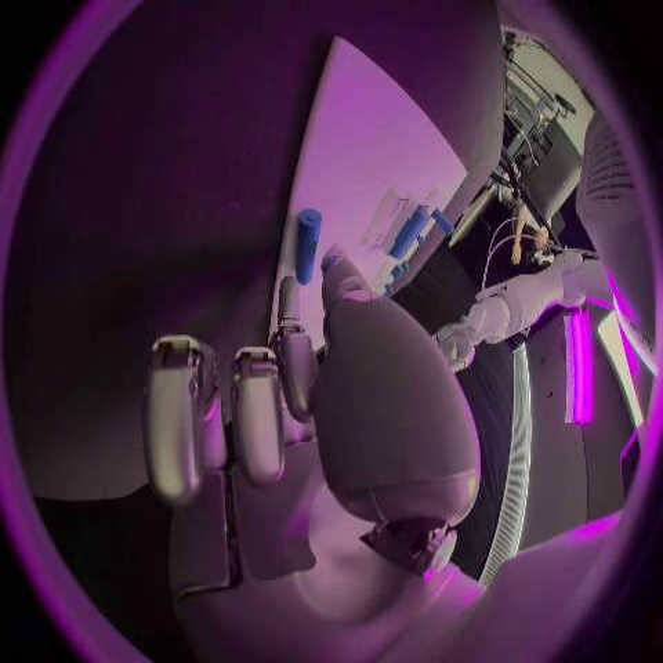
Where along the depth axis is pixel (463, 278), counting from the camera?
approx. 1963 millimeters

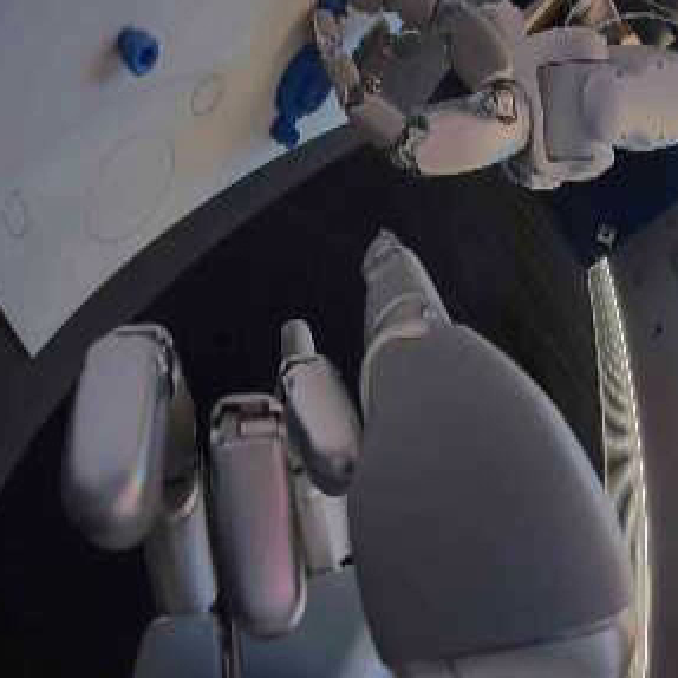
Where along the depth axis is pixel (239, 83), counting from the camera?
approx. 181 millimeters

